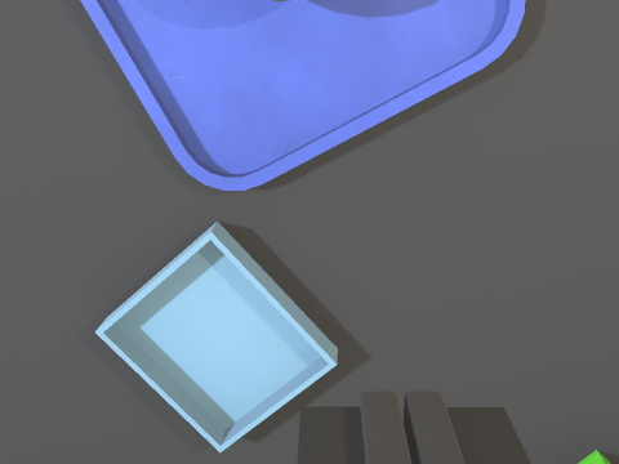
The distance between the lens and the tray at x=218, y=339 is 35.3 centimeters.
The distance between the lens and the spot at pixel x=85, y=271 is 34.8 centimeters.
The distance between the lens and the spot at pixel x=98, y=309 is 35.4 centimeters.
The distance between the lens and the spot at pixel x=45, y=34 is 31.2 centimeters.
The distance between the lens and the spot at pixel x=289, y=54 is 30.6 centimeters.
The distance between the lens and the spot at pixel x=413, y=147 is 31.9 centimeters.
